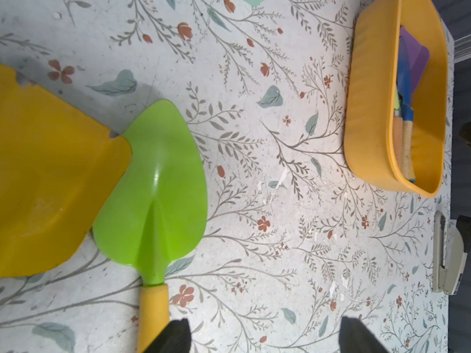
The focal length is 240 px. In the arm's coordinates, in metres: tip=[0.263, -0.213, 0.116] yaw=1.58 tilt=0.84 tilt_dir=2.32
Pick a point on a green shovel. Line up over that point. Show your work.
Green shovel: pixel (148, 227)
Where the gripper would land: (173, 277)
Gap right in the picture ≈ -0.019 m
Gap up in the picture ≈ 0.034 m
Picture right, in the arm's axes = (cos(yaw), sin(yaw)) = (cos(1.58), sin(1.58)) = (-0.009, 1.000)
Picture up, in the arm's axes = (-sin(yaw), cos(yaw)) = (-1.000, -0.009)
Move = gap right × picture right + gap up × picture up = -0.019 × (-0.009, 1.000) + 0.034 × (-1.000, -0.009) = (-0.034, -0.019) m
Goal = tip + move = (0.263, -0.213) + (-0.034, -0.019) = (0.229, -0.232) m
Length of the move = √((-0.034)² + (-0.019)²) = 0.039 m
Lined up before the move (within 0.02 m)? 0.039 ≥ 0.02, so no
